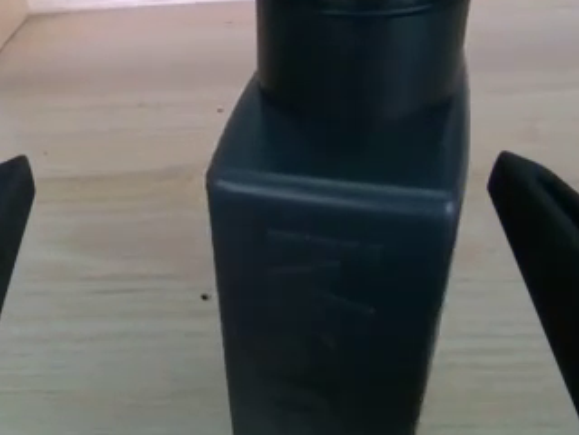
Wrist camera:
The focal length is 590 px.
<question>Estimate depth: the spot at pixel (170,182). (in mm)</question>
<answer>Depth: 242 millimetres.</answer>
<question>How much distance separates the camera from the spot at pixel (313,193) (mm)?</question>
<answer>I'd say 76 millimetres.</answer>
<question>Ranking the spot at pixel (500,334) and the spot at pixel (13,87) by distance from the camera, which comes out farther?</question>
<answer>The spot at pixel (13,87), by depth.</answer>
